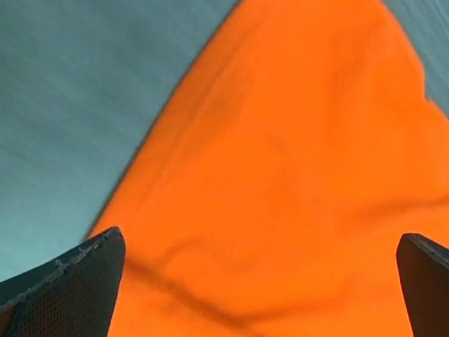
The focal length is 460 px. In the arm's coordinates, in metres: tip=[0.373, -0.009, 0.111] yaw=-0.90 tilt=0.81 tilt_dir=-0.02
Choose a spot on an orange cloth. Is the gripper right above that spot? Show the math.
Orange cloth: at (299, 151)
Going straight down, the gripper lands at: (156, 176)
Offset right in the picture ~ 0.087 m
Offset up in the picture ~ 0.003 m
Picture right, in the arm's axes = (cos(yaw), sin(yaw)) = (cos(-0.90), sin(-0.90)) = (0.622, -0.783)
Picture up, in the arm's axes = (-sin(yaw), cos(yaw)) = (0.783, 0.622)
Move = offset right * picture right + offset up * picture up = 0.087 * (0.622, -0.783) + 0.003 * (0.783, 0.622) = (0.056, -0.066) m
Goal = tip + move = (0.373, -0.009) + (0.056, -0.066) = (0.429, -0.075) m
Length of the move = sqrt(0.056**2 + (-0.066)**2) = 0.087 m
Lined up (within 0.02 m)? 0.087 >= 0.02, so no
